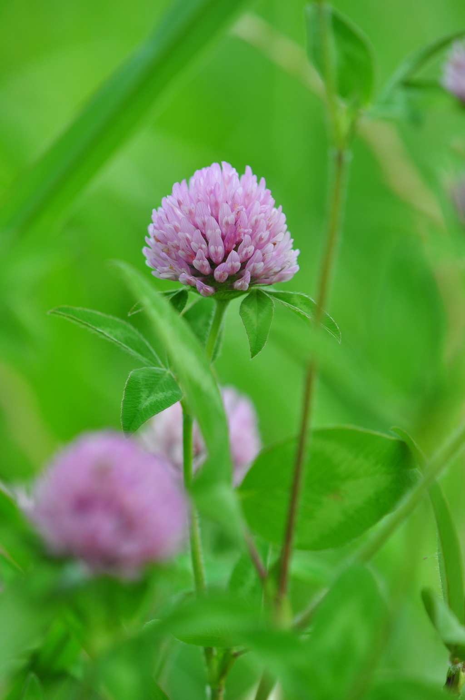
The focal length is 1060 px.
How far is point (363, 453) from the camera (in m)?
0.177
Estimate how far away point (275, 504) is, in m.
0.178
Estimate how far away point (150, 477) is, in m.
0.139
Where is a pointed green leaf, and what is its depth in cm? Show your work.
Position in the image: (195, 397)
Edge pixels: (126, 263), (239, 536)
Size in pixels = √((239 - 126)² + (536 - 263)²) = 295 px
Actual size ≈ 4.1 cm
Distance = focal length · actual size / size in pixels = 1060 · 4.1 / 295 = 14.7 cm
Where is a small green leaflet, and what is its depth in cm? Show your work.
Position in the image: (328, 486)
Edge pixels: (244, 510), (414, 463)
Size in pixels = √((414 - 244)² + (510 - 463)²) = 176 px
Actual size ≈ 3.0 cm
Distance = focal length · actual size / size in pixels = 1060 · 3.0 / 176 = 18.1 cm
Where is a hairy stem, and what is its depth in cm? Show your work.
Position in the image: (313, 362)
Edge pixels: (281, 600), (341, 152)
Size in pixels = √((341 - 281)² + (600 - 152)²) = 452 px
Actual size ≈ 8.3 cm
Distance = focal length · actual size / size in pixels = 1060 · 8.3 / 452 = 19.5 cm
